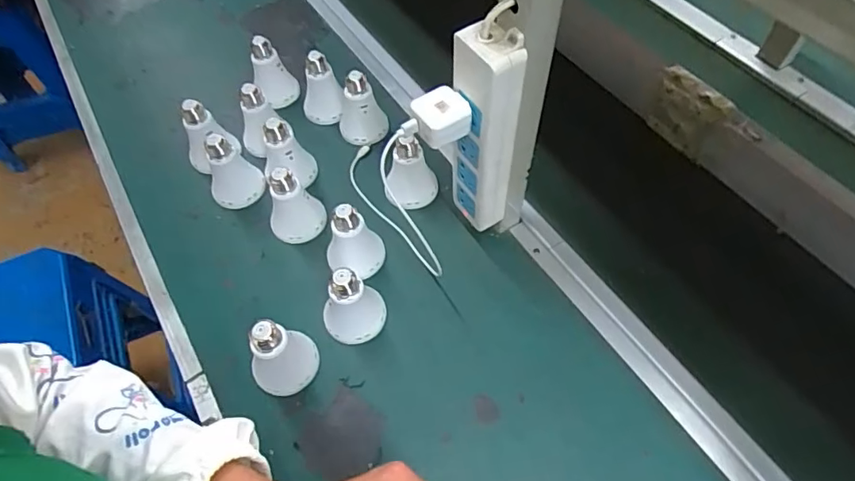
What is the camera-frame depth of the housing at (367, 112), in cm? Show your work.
Opposite edges: (347, 74), (382, 139)
Real span parallel to the image plane ≈ 9.5 cm
Apparent span = √((382 - 347)² + (139 - 74)²) = 74 px
Focal length ≈ 520 px
Depth = focal length × real span / apparent span = 520 × 9.5 / 74 = 66.8 cm
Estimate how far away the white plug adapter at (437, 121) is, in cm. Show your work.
Opposite edges: (417, 132), (470, 106)
Real span parallel to the image plane ≈ 5.0 cm
Apparent span = √((470 - 417)² + (132 - 106)²) = 59 px
Depth = focal length × real span / apparent span = 520 × 5.0 / 59 = 44.1 cm
